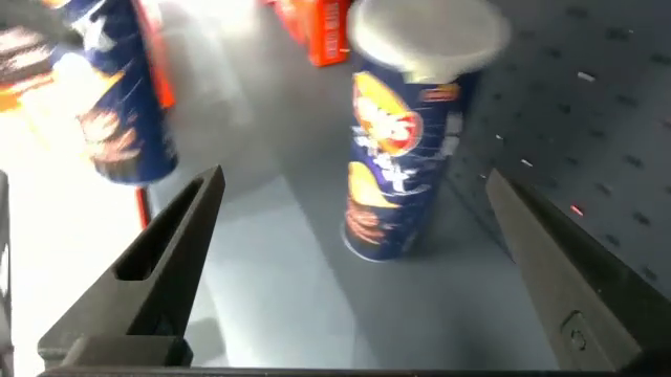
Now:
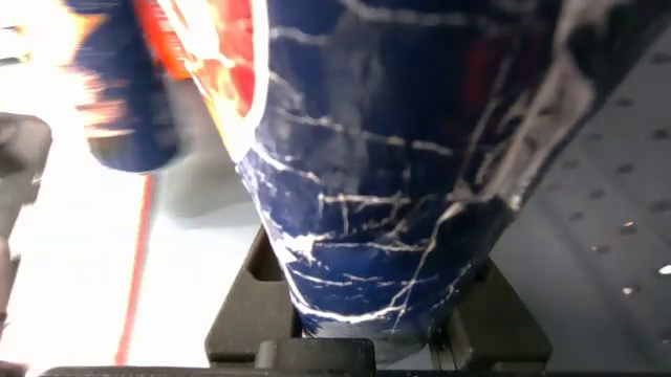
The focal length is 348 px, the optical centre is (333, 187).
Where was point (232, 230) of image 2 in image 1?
[220, 223]
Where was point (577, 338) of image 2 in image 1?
[465, 248]
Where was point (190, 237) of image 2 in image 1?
hidden
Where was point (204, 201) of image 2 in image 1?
hidden
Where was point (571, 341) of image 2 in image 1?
[463, 251]
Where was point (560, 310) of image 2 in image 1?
[454, 233]
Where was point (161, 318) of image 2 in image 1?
hidden
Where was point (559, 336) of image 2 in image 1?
[455, 249]
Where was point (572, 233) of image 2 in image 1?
[454, 183]
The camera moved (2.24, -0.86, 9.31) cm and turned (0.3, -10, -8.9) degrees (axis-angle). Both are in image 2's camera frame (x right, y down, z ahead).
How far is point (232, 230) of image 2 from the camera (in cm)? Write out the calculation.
Same point in image 1: (220, 223)
Lens distortion: small
Corrected for the turn = (220, 223) rotated by (-0.3, 10, 8.9) degrees = (280, 211)
Shift in x = 280 - 232 = 48 px
Pixels from centre = 280 - 333 = -53 px
Depth = (focal length * move right - pixels from centre * move ahead) / shift = (348 * 2.24 - (-53) * 9.31) / 48 = (779.52 - (-493.43)) / 48 = 1272.95 / 48 = 26.5 cm
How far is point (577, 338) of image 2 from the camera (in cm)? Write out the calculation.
Same point in image 1: (465, 248)
Lens distortion: small
Corrected for the turn = (465, 248) rotated by (-0.3, 10, 8.9) degrees = (527, 282)
Shift in y = 282 - 338 = -56 px
Pixels from centre = 282 - 187 = 95 px
Depth = (focal length * move down - pixels from centre * move ahead) / shift = (348 * (-0.86) - 95 * 9.31) / (-56) = (-299.28 - 884.45) / (-56) = -1183.73 / (-56) = 21.1 cm
